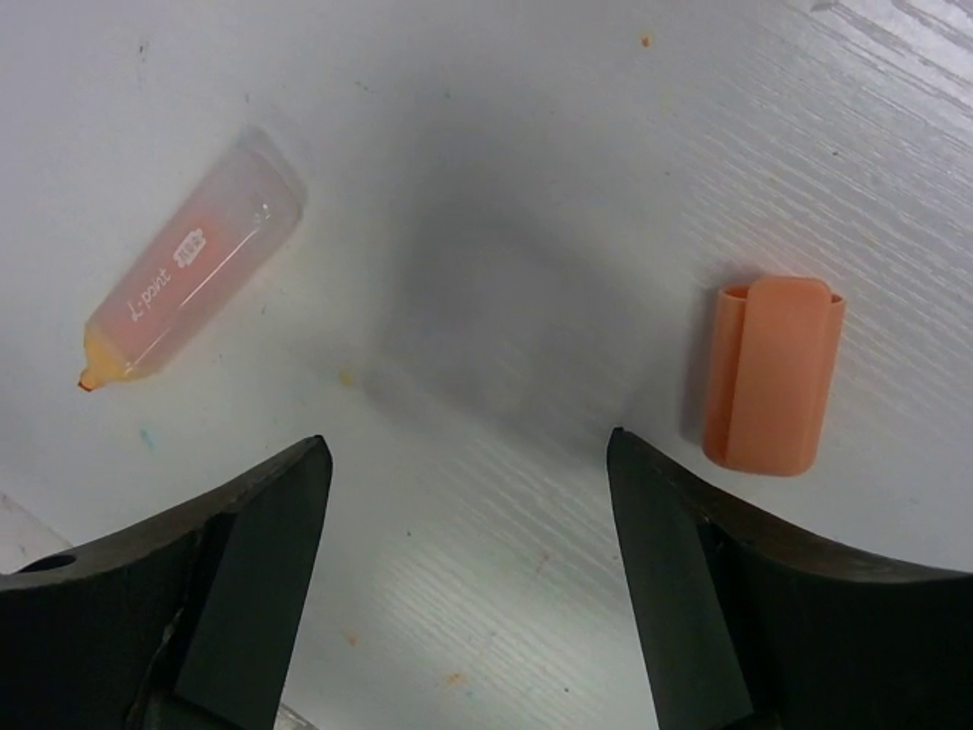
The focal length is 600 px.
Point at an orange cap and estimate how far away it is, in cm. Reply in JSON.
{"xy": [779, 326], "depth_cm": 11.8}
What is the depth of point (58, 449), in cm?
21.9
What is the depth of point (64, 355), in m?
0.200
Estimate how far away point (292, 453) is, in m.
0.130
